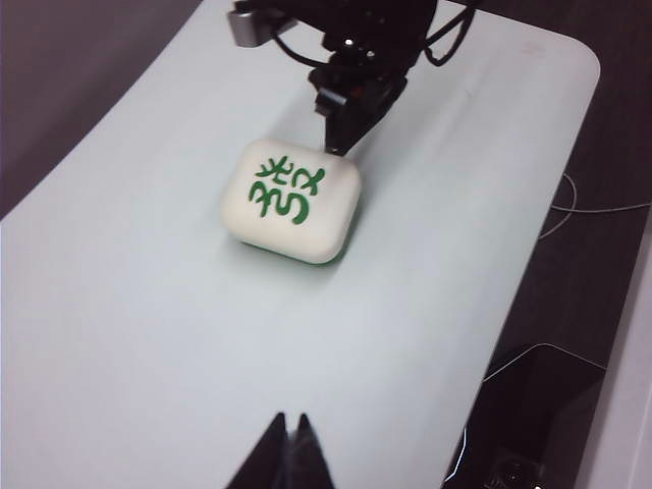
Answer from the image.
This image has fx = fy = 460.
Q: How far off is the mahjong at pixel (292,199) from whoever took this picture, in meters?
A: Roughly 0.365m
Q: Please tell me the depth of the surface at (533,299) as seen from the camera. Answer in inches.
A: Roughly 42.5in
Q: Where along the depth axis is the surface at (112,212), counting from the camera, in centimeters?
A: Roughly 42.9cm
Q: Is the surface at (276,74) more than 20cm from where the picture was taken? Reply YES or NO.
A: YES
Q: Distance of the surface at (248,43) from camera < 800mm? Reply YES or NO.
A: YES
